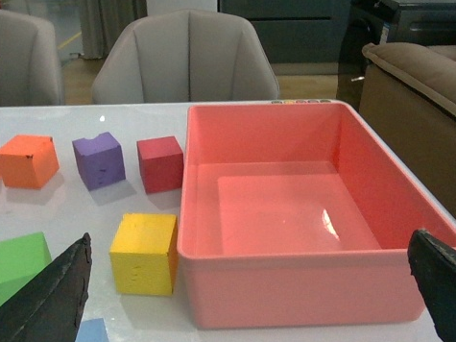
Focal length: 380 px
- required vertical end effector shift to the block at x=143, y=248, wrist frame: 198 mm down.
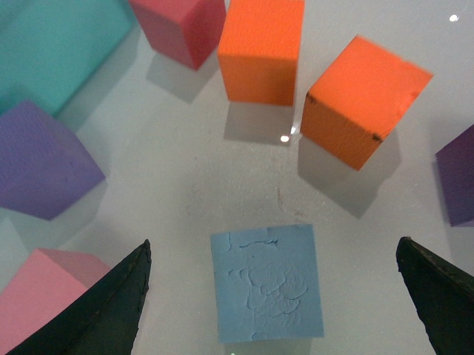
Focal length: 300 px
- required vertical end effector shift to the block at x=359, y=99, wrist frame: 21 mm up.
